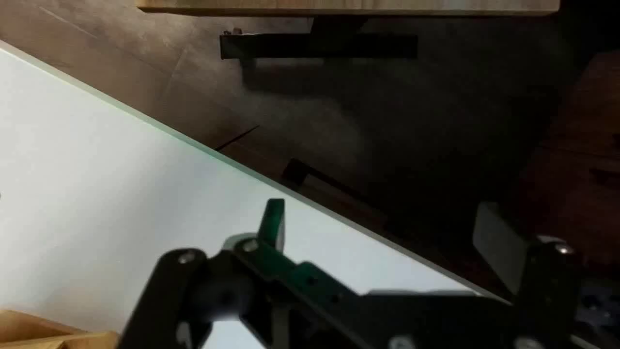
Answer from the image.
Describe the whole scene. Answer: A black gripper reaches in from the bottom of the view, over the edge of a flat white surface. Beyond the edge is a dark, shadowy floor, with a piece of wooden-topped furniture on a black support at the top. Part of a light wooden object shows in the bottom left corner.
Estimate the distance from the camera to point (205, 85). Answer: 124.4 centimetres
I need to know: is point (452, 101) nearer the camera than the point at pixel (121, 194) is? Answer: No
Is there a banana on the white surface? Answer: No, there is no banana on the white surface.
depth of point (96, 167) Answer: 41.4 centimetres
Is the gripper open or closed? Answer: It is open.
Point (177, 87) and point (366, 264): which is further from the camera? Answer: Point (177, 87)
